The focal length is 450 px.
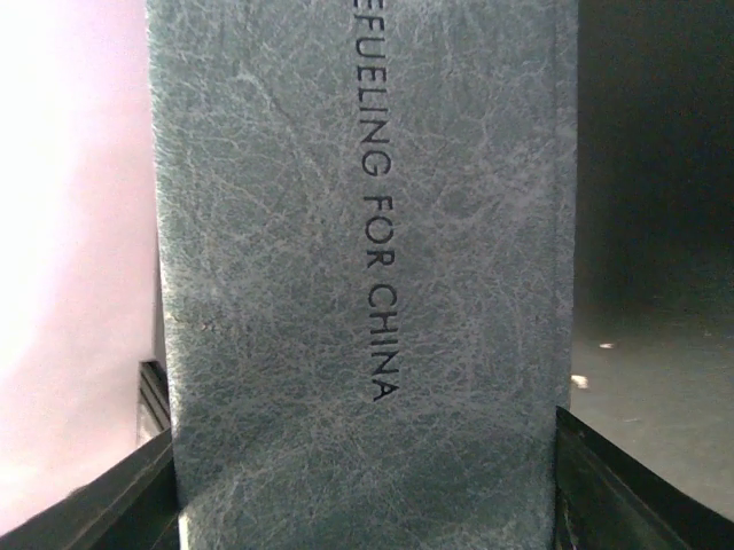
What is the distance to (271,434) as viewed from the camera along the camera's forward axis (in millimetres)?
80

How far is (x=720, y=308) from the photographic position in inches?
5.43

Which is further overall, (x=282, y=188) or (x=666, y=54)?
(x=666, y=54)

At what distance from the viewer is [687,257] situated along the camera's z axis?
5.68 inches

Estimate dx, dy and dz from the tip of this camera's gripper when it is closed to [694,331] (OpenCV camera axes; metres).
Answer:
(0.105, -0.015, 0.048)

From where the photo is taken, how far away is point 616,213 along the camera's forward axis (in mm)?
161

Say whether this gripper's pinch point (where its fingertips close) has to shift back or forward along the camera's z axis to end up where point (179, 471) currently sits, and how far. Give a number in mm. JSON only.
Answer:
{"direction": "back", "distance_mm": 17}

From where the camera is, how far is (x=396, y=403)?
0.278 ft

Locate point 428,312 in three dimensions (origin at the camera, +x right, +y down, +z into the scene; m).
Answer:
(0.012, 0.007, 0.085)

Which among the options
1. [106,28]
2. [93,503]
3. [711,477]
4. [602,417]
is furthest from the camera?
[106,28]

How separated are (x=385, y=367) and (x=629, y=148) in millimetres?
131

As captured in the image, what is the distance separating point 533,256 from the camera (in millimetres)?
88

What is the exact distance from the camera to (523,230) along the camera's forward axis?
0.286 ft

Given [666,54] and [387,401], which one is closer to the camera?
[387,401]

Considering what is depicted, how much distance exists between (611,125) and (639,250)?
0.153 feet

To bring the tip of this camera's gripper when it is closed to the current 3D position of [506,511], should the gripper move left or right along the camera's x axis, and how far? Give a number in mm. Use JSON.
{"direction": "right", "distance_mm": 26}

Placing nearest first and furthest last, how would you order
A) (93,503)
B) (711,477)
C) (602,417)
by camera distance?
(93,503) → (711,477) → (602,417)

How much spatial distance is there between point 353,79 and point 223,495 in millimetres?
78

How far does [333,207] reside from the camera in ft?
0.264

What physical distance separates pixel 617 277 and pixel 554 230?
0.092 metres

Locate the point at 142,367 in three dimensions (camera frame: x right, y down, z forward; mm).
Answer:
(-361, 149, 734)

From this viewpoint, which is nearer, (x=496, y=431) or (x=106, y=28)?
(x=496, y=431)

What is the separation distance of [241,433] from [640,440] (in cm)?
14.6

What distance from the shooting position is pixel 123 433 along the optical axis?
0.746 m

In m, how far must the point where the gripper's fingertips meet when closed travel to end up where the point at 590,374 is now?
0.113

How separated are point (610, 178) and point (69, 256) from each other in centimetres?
69.6

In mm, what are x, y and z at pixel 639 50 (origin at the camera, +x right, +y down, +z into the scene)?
(96, -78, 153)
